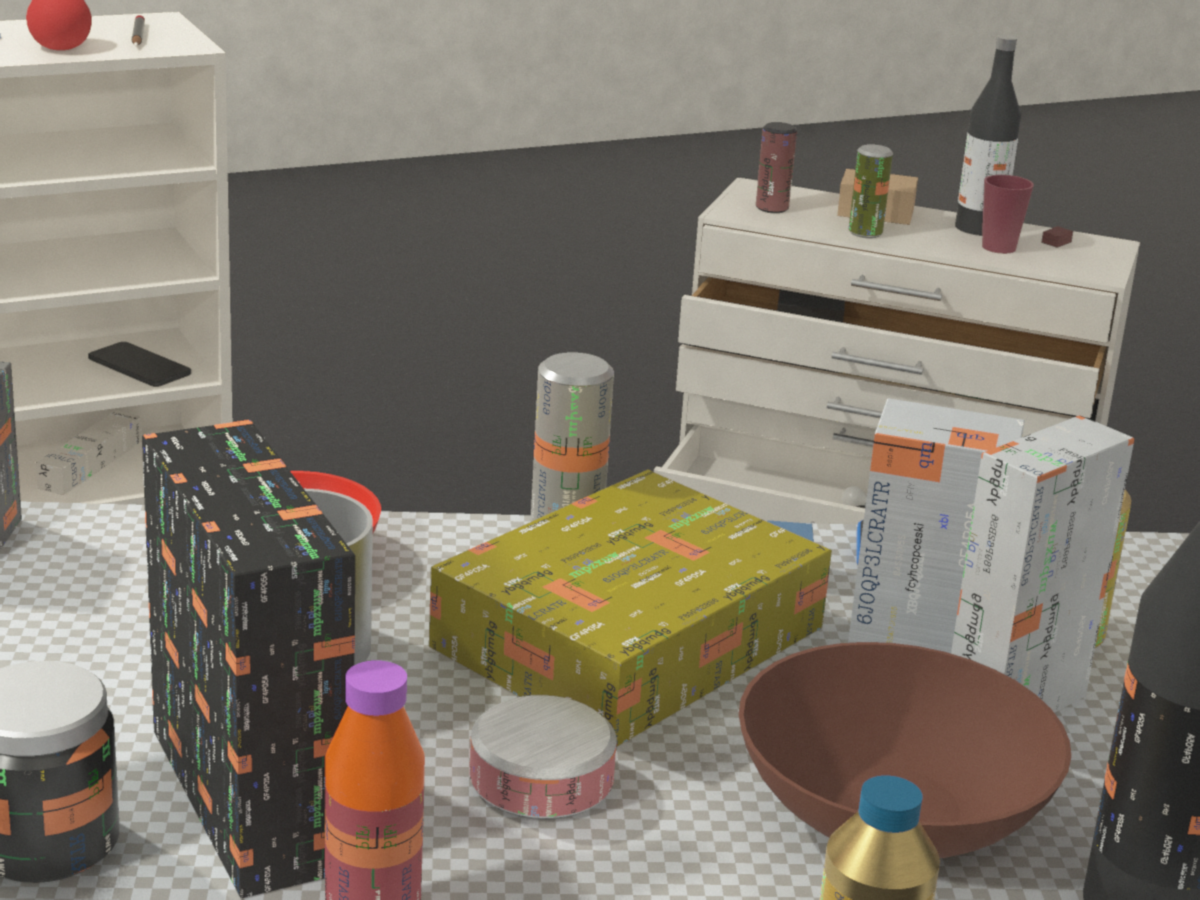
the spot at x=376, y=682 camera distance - 1.01 m.
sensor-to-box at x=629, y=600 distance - 1.29 m.
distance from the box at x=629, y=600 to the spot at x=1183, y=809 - 0.37 m.
